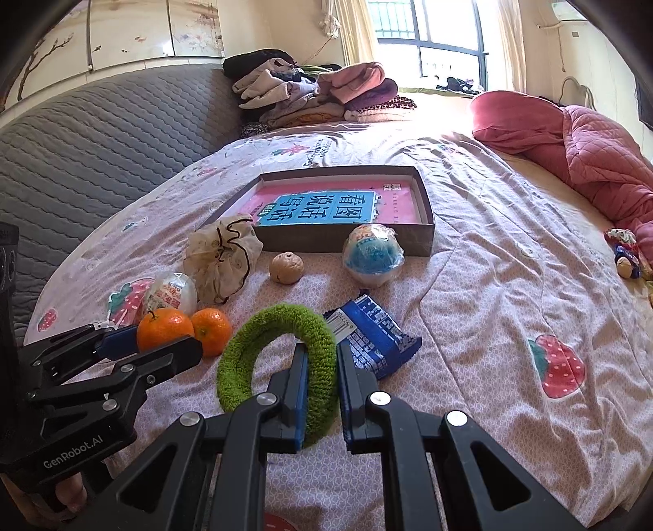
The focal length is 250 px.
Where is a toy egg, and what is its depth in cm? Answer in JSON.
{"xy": [286, 266], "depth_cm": 22.4}
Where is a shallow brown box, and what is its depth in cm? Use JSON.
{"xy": [413, 237], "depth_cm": 24.2}
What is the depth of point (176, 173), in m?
0.829
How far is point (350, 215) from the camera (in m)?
0.328
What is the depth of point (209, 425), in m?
0.067
